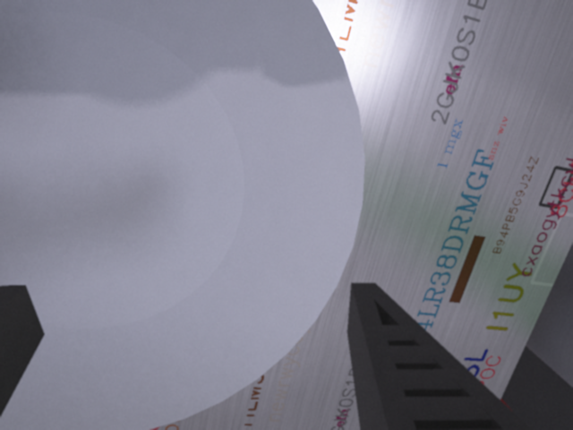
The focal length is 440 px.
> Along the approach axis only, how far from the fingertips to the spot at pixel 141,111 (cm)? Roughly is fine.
12
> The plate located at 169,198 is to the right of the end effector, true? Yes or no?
no
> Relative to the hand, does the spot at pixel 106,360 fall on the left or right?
left
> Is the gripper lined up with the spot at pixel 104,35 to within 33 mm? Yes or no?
no
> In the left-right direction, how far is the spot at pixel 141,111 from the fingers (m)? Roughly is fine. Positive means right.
-0.04
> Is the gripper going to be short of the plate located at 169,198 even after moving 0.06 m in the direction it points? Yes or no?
yes
